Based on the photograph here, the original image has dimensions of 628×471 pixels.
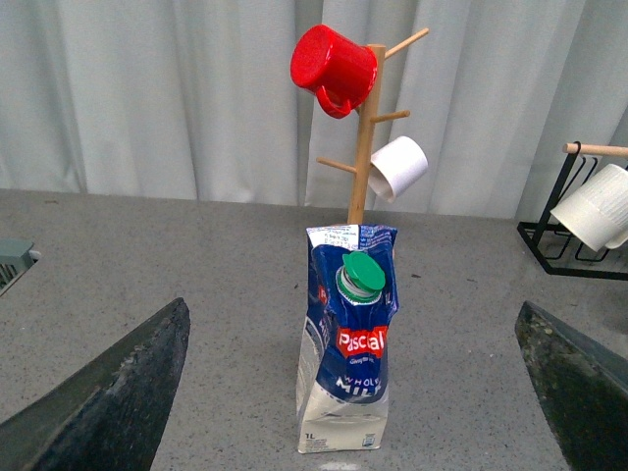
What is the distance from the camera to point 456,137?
2.113 ft

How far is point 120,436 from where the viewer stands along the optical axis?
71 millimetres

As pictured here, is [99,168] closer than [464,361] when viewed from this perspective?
No

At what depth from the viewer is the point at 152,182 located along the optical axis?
0.697 m

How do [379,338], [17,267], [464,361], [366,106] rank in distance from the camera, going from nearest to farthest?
[379,338] → [464,361] → [366,106] → [17,267]

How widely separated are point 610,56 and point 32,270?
2.869ft

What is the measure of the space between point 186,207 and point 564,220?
59.0 centimetres

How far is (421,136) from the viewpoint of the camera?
2.072 ft

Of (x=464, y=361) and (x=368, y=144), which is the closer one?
(x=464, y=361)

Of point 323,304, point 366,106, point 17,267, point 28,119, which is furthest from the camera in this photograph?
point 28,119

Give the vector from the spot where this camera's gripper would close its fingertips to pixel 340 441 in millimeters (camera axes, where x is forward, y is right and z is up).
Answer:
(233, 13, -152)

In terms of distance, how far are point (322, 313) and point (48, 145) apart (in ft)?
2.099

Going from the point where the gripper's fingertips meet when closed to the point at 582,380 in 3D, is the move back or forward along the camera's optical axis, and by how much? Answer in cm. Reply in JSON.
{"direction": "back", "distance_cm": 2.4}

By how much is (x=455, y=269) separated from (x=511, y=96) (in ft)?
0.923

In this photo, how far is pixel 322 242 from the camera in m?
0.272

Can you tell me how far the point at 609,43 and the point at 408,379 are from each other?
0.561 metres

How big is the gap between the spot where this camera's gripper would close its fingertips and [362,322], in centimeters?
15.2

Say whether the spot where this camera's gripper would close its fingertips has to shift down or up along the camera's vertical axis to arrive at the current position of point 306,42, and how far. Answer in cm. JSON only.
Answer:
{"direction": "up", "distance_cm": 23.3}

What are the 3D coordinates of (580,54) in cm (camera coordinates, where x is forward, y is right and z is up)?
(57.8, 39.6, 27.9)

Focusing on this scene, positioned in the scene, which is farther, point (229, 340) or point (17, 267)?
point (17, 267)

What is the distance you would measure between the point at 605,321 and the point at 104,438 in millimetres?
615

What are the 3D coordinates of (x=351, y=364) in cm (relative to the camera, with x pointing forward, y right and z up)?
(24.9, 2.4, -7.8)

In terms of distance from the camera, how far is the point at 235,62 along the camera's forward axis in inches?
23.10

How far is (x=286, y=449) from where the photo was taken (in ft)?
1.133

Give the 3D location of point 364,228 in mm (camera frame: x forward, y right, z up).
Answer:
(283, 36, 10)

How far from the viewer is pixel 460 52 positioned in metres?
0.566

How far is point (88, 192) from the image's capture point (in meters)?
0.715
